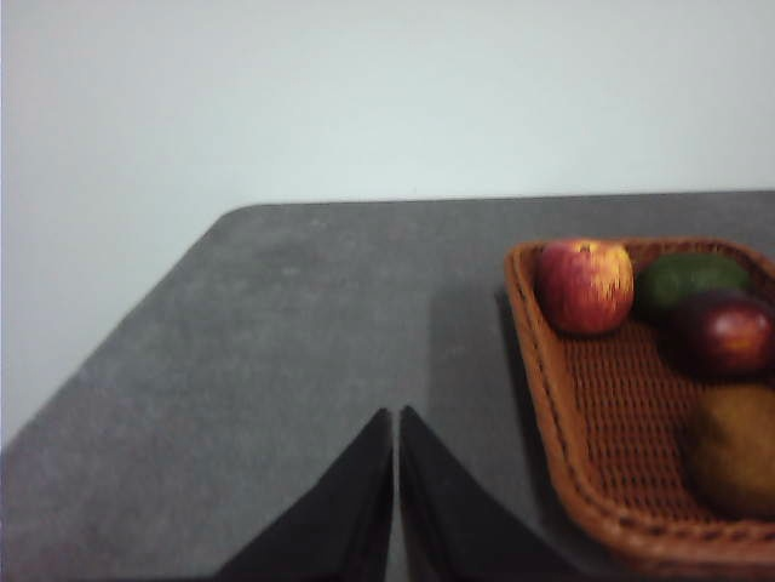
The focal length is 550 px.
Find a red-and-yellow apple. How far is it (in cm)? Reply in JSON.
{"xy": [585, 285], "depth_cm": 39.0}
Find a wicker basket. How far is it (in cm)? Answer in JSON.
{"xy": [612, 405], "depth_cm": 35.6}
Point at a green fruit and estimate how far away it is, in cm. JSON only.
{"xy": [676, 275], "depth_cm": 40.5}
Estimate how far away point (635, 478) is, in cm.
30.4
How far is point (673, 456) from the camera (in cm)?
31.7
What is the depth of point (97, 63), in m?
0.675
